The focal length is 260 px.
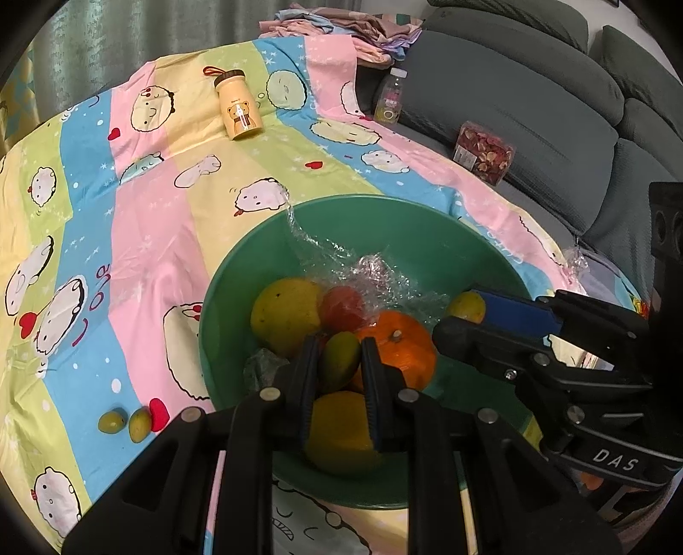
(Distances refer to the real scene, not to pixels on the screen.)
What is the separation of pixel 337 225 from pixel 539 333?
16.3cm

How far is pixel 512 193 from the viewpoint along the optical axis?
47.4 cm

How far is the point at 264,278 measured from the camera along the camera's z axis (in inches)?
7.12

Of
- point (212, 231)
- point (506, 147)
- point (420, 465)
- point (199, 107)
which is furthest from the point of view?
point (506, 147)

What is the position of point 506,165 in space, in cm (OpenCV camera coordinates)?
(33.9, -23.6, 42.6)

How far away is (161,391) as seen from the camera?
15.4 cm

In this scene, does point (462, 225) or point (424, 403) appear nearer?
point (424, 403)

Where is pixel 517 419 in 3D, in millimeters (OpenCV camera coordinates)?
(94, 75, 103)

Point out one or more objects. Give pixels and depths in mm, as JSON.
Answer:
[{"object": "small green-yellow mango", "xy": [340, 361], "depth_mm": 112}]

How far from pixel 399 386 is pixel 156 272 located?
8.54 inches

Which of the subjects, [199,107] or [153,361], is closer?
[153,361]

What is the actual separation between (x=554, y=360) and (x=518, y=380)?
16 mm

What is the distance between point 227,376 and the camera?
0.408 ft

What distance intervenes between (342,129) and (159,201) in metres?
0.400

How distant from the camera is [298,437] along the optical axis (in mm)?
65

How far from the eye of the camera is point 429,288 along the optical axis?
22.6 cm

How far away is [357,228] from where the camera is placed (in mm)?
213

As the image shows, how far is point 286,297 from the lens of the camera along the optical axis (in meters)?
0.166
